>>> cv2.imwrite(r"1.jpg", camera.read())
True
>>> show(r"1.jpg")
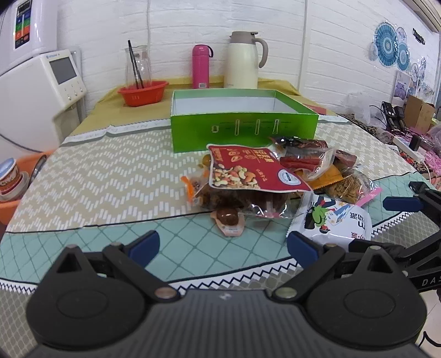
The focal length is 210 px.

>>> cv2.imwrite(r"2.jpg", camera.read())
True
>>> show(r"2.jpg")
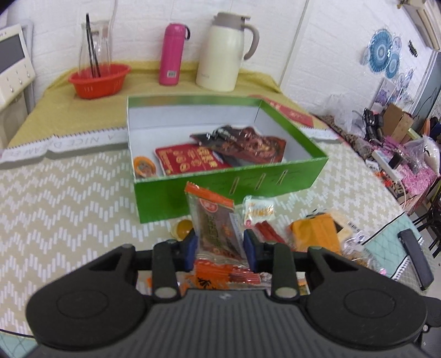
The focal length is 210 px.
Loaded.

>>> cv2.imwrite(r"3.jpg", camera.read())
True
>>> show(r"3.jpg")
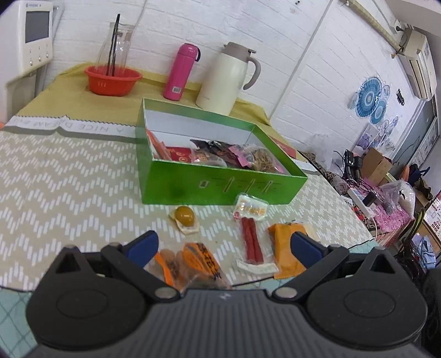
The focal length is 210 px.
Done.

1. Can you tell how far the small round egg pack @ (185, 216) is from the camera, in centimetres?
approx. 24.2 centimeters
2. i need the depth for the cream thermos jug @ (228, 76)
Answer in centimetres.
approx. 60.4 centimeters
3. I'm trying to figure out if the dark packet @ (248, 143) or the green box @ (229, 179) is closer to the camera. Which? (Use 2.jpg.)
the green box
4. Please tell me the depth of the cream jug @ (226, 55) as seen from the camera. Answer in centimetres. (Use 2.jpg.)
approx. 51.8 centimeters
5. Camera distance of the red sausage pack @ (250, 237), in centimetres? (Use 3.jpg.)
approx. 26.6 centimeters
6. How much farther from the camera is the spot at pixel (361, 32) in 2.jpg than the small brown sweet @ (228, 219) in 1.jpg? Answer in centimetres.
44.7 centimeters
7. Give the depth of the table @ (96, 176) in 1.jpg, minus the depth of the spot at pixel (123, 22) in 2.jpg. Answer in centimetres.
-12.4 centimeters
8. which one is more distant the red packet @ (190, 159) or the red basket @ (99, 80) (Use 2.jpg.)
the red basket
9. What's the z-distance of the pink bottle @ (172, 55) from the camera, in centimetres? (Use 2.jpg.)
approx. 49.7 centimeters
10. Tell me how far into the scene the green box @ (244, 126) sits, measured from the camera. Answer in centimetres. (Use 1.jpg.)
approx. 34.2 centimeters
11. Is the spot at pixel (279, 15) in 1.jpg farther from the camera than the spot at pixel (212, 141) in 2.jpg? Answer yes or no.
yes
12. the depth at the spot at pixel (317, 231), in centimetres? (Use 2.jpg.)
approx. 23.7 centimeters
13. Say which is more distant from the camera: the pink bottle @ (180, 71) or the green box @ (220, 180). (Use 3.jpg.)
the pink bottle
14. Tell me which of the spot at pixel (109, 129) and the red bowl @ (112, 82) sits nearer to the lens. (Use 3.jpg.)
the spot at pixel (109, 129)
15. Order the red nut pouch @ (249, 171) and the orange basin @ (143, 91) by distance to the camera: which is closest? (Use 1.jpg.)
the red nut pouch
